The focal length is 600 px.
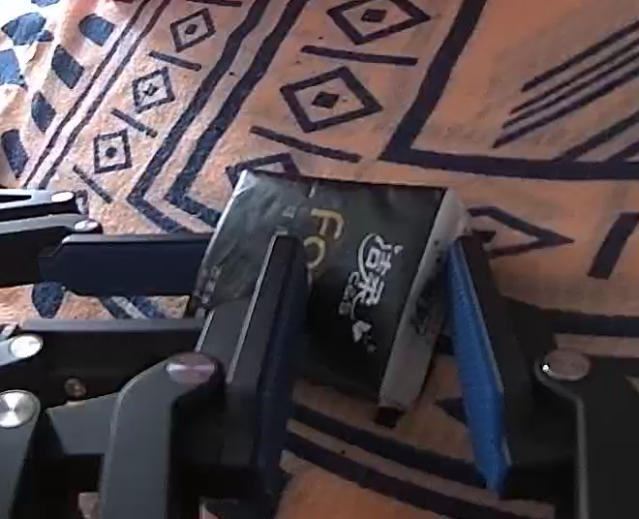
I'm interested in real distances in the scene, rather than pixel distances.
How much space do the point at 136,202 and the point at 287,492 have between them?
0.128 m

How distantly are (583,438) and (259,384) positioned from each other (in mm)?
44

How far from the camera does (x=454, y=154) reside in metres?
0.143

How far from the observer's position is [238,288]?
0.143 meters

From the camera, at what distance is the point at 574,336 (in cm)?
11.1

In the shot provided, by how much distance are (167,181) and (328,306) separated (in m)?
0.109

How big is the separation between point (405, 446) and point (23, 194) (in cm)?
15.0

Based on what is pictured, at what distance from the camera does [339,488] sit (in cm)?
13.0

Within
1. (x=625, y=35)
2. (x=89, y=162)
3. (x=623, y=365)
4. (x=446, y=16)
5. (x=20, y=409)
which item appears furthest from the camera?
(x=89, y=162)

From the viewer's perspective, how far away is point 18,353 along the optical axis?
0.379ft

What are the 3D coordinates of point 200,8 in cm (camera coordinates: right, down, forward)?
(-5.6, -11.1, 24.9)

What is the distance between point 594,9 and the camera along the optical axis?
13.0cm

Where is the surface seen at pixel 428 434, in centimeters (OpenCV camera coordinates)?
(2.2, 3.8, 12.3)

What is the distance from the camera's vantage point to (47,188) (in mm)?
271

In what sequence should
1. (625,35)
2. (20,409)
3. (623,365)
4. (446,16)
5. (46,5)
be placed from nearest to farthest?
(20,409), (623,365), (625,35), (446,16), (46,5)

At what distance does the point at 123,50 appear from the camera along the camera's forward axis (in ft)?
0.919

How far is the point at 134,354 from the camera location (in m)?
0.126

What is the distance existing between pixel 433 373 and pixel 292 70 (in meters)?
0.115

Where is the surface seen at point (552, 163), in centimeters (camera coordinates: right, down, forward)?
(5.3, -2.0, 12.7)

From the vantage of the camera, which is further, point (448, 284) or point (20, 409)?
point (448, 284)

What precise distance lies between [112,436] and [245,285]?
0.072m

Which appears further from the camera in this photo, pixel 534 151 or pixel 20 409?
pixel 534 151

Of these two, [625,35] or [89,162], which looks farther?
[89,162]
